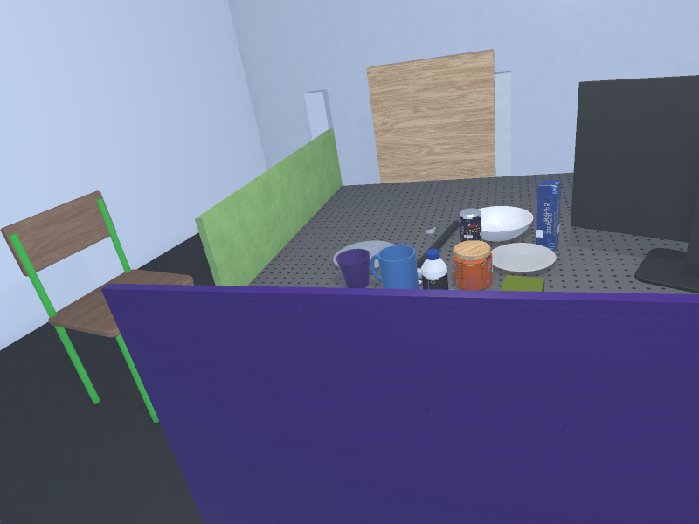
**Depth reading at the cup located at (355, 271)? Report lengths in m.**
1.14m

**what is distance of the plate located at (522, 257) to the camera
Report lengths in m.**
1.18m

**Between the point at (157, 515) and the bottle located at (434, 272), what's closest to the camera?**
the bottle located at (434, 272)

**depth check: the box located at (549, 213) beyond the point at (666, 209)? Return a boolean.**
true

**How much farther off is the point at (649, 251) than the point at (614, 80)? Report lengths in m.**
0.15m

